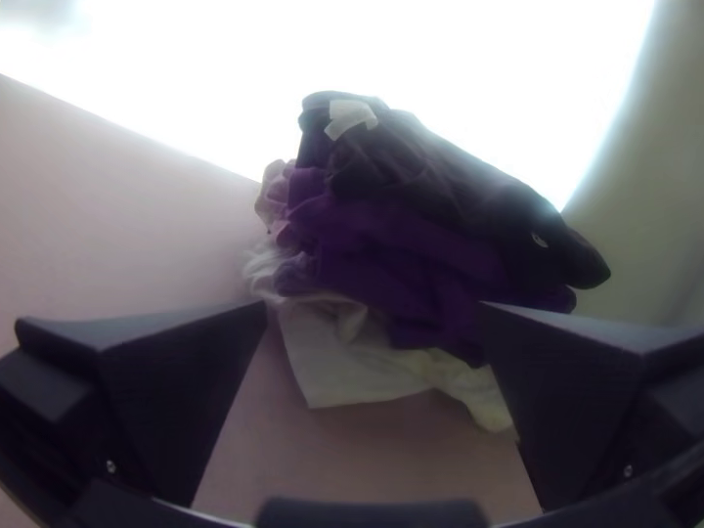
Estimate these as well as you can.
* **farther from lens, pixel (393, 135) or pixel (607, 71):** Pixel (607, 71)
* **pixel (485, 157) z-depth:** 64 cm
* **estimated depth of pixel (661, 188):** 66 cm
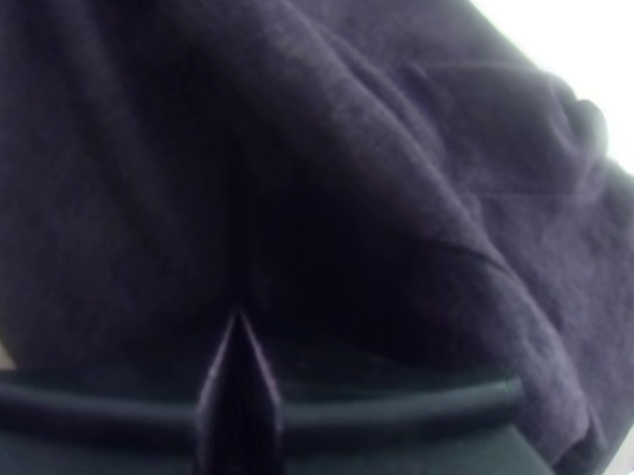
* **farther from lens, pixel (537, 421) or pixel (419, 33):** Pixel (419, 33)
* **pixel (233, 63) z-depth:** 9 cm
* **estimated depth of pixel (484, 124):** 13 cm
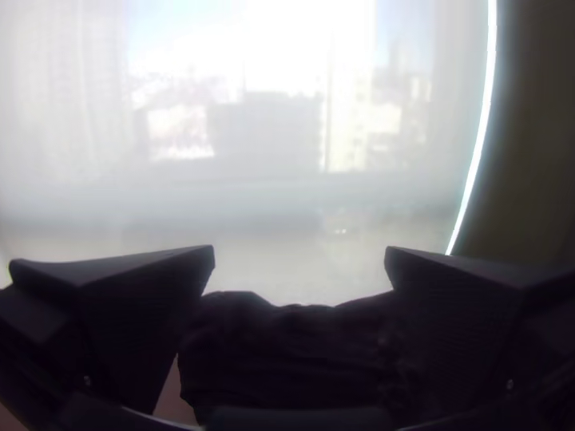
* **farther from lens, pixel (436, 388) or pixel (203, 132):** Pixel (203, 132)
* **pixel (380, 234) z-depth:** 59 cm
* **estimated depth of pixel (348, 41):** 37 cm
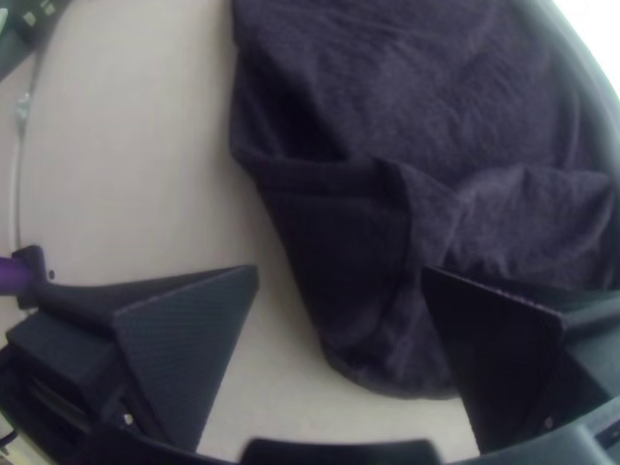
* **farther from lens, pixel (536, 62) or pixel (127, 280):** Pixel (536, 62)
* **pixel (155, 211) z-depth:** 16 cm
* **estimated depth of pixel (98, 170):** 16 cm
